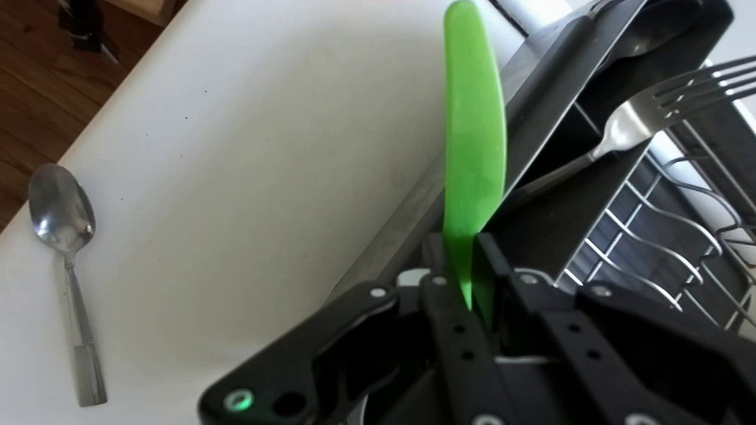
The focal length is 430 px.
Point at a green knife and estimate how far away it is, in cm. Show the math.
Position in the image: (473, 118)
Opposite edges: (445, 163), (506, 163)
Span in pixels = 506 − 445 = 61 px
Physical span ≈ 2.2 cm
Distance = focal length × physical span ÷ span in pixels = 430 × 2.2 ÷ 61 = 15.5 cm
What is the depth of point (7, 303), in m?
0.276
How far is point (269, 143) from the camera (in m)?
0.317
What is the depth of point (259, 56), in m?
0.311
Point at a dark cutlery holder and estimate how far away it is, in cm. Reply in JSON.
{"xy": [550, 221], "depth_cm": 24.1}
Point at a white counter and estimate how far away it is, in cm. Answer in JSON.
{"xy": [266, 147], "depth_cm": 31.7}
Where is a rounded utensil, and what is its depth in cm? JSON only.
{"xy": [656, 35], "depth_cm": 26.1}
